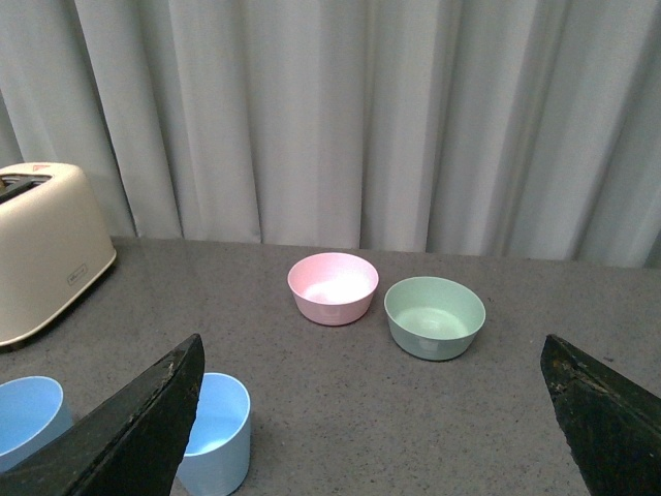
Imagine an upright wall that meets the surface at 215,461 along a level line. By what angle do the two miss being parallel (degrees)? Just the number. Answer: 4
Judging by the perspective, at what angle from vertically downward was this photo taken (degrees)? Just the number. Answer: 61
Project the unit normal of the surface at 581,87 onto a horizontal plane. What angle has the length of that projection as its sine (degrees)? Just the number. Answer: 90
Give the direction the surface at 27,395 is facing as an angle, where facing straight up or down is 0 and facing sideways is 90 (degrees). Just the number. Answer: 77
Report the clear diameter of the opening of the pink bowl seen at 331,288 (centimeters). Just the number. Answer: 11.3
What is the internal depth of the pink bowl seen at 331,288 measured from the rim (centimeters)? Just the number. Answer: 4.2
